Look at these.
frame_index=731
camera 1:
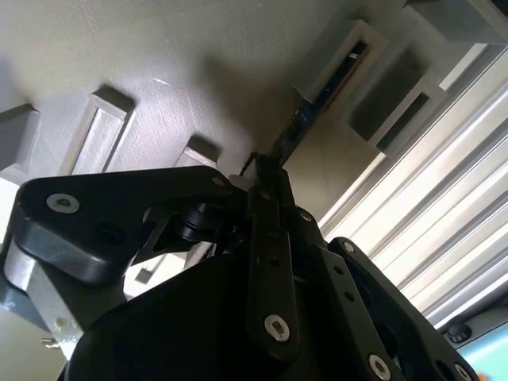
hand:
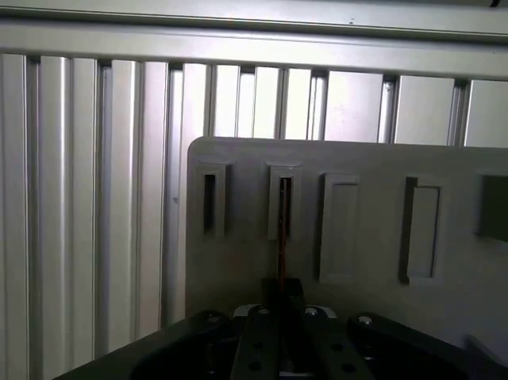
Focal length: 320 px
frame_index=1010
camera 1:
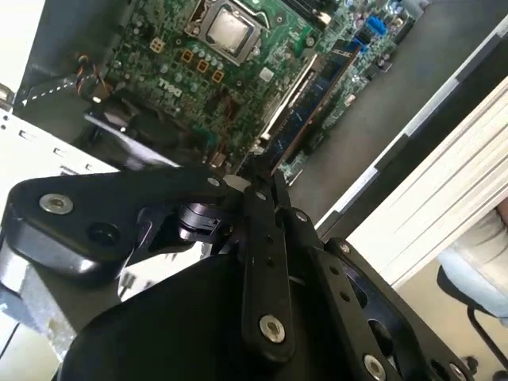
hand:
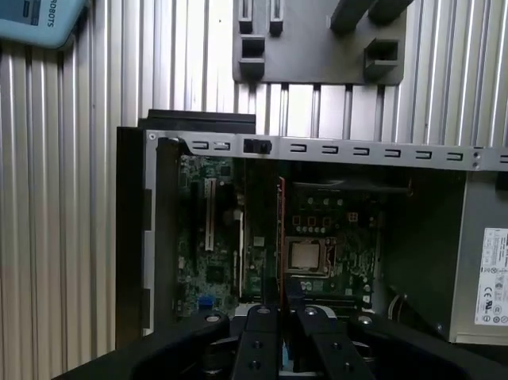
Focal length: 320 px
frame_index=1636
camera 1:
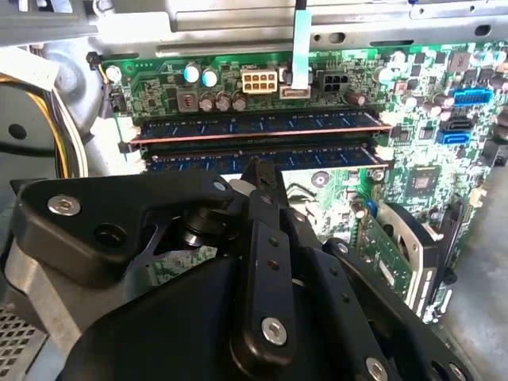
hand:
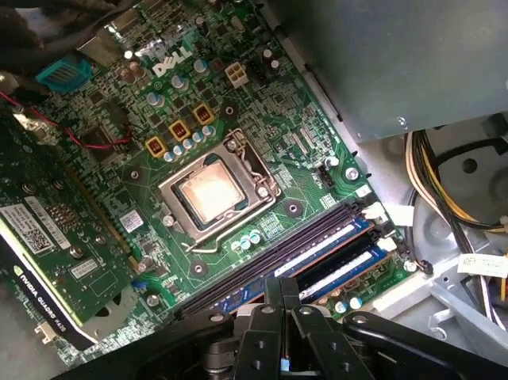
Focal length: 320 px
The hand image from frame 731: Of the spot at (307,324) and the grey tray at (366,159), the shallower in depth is the spot at (307,324).
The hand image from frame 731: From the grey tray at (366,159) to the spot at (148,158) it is 0.120m.
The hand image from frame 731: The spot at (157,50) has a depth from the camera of 0.171m.
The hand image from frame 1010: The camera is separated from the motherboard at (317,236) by 0.384m.
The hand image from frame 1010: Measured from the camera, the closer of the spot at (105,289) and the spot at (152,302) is the spot at (152,302).
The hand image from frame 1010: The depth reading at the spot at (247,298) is 0.378m.
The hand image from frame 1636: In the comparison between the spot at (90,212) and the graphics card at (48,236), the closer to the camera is the graphics card at (48,236).
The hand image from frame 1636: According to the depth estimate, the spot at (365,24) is 0.114m from the camera.
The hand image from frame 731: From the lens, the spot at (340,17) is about 0.168m away.
